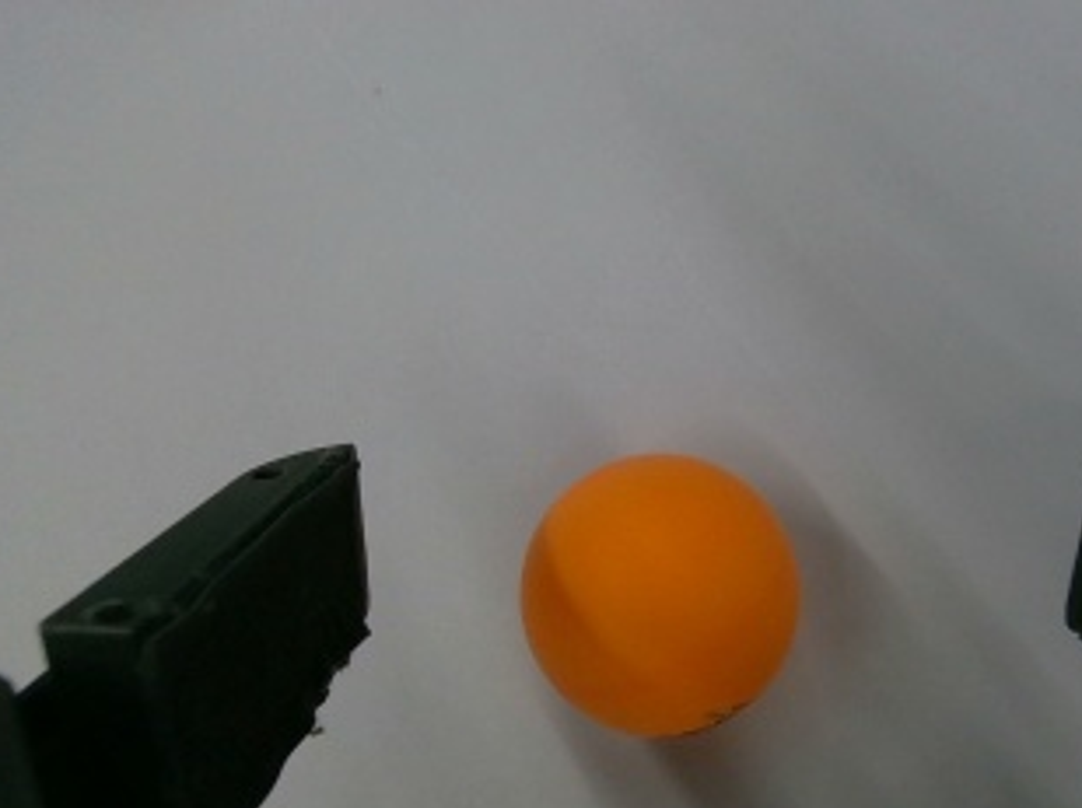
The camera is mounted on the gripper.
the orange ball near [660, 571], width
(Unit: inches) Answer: 1.5 inches
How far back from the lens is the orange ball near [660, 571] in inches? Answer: 4.0 inches
